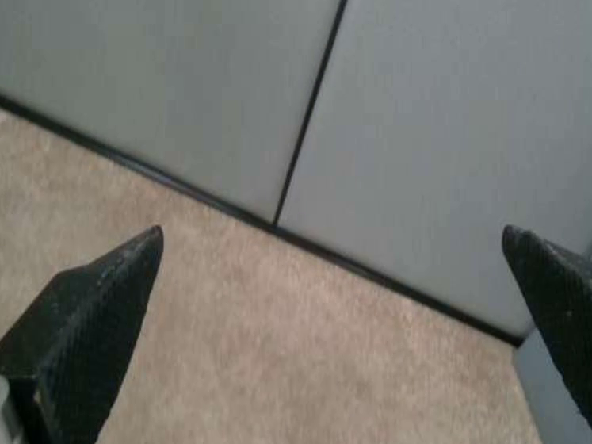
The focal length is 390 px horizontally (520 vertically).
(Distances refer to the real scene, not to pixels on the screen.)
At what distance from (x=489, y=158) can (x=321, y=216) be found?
0.702 feet

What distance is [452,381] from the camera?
0.471 m

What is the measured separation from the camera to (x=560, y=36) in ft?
1.242

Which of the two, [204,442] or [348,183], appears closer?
[204,442]

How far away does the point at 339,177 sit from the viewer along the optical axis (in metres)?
0.499

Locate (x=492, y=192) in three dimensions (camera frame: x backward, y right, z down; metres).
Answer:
(-0.471, 0.241, -0.027)

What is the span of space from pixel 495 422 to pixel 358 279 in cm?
20.9

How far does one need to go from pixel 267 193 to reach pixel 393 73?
0.662 ft

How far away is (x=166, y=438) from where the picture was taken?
1.004 ft

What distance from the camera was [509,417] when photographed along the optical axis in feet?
1.542

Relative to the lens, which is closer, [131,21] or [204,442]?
[204,442]

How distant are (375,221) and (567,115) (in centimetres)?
23.2

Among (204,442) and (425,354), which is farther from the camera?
(425,354)

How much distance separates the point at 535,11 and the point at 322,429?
36.3 cm

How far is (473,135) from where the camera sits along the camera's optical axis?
442 millimetres

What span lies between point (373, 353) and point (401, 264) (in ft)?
0.439

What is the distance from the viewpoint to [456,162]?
1.510 ft

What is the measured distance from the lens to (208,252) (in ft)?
1.496

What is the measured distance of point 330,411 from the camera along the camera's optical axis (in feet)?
1.246

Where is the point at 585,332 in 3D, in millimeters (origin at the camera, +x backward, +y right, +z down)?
(-85, 65, 19)

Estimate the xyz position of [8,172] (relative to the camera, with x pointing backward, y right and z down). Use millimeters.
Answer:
(-416, -308, -40)
